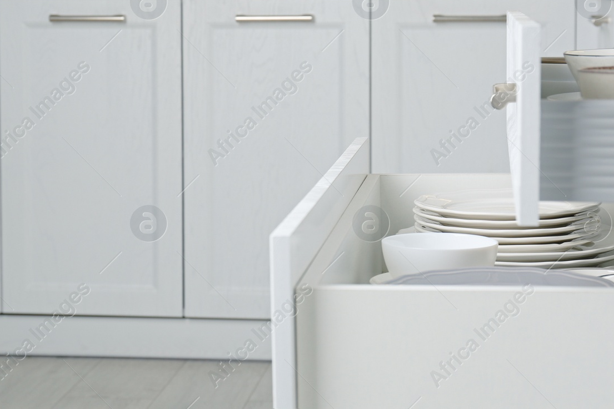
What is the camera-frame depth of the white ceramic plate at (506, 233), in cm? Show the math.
Edges: (414, 224), (598, 230)
Real span across the view ≈ 26.0 cm
Span in pixels = √((598 - 414)² + (230 - 224)²) = 184 px
Focal length ≈ 2270 px
Depth = focal length × real span / span in pixels = 2270 × 26.0 / 184 = 320.8 cm
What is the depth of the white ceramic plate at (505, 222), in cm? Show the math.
Edges: (414, 213), (599, 216)
Real span across the view ≈ 26.2 cm
Span in pixels = √((599 - 414)² + (216 - 213)²) = 185 px
Depth = focal length × real span / span in pixels = 2270 × 26.2 / 185 = 321.5 cm
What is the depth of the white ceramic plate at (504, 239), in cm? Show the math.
Edges: (414, 225), (592, 235)
Real span across the view ≈ 25.1 cm
Span in pixels = √((592 - 414)² + (235 - 225)²) = 178 px
Depth = focal length × real span / span in pixels = 2270 × 25.1 / 178 = 320.1 cm
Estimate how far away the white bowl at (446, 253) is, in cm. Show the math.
Edges: (383, 257), (497, 242)
Real span across the view ≈ 14.6 cm
Span in pixels = √((497 - 383)² + (257 - 242)²) = 115 px
Depth = focal length × real span / span in pixels = 2270 × 14.6 / 115 = 288.2 cm
